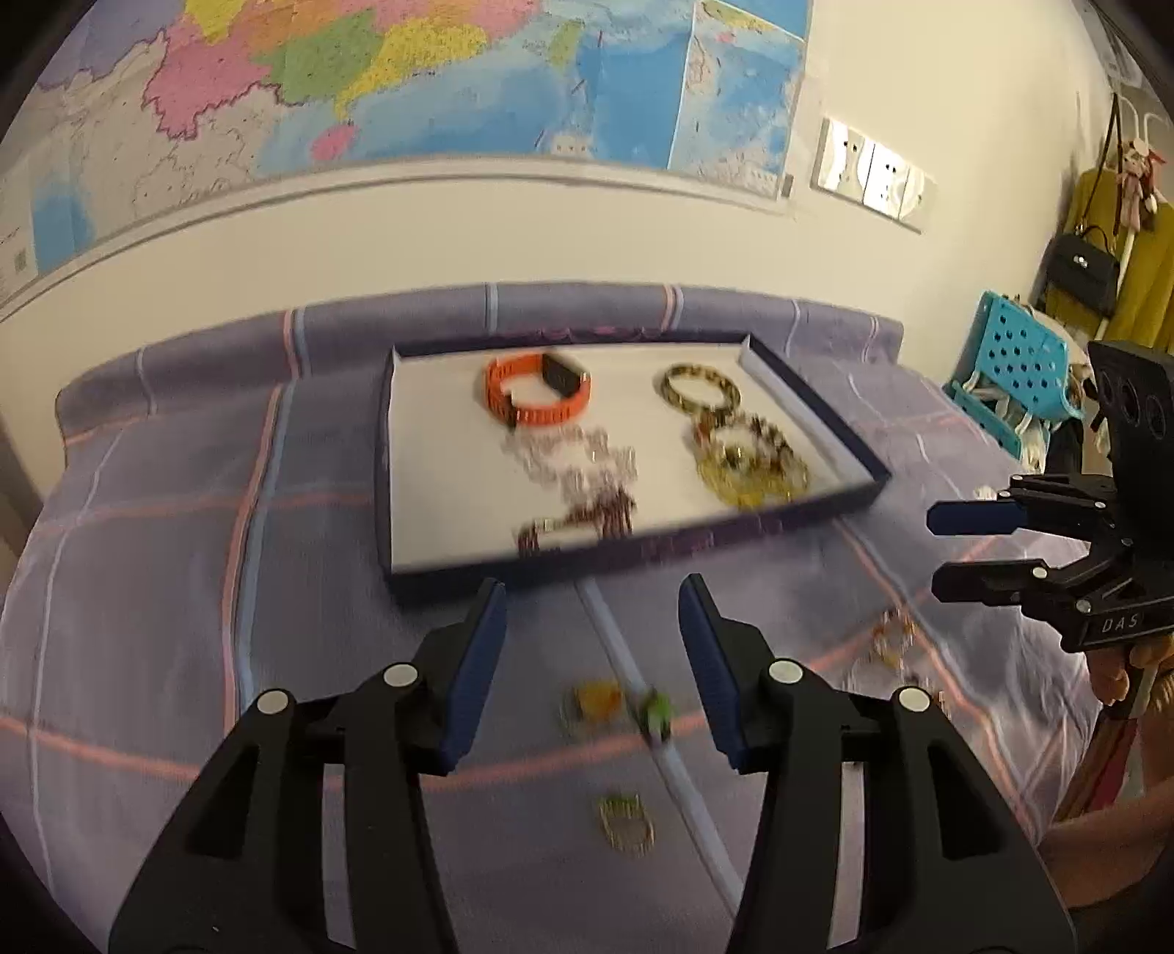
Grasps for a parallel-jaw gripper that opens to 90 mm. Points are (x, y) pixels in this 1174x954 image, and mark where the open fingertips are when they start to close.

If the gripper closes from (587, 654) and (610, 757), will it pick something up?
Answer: Yes

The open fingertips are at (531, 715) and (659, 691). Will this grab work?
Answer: No

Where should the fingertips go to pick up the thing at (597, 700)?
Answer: [[590, 637], [604, 777]]

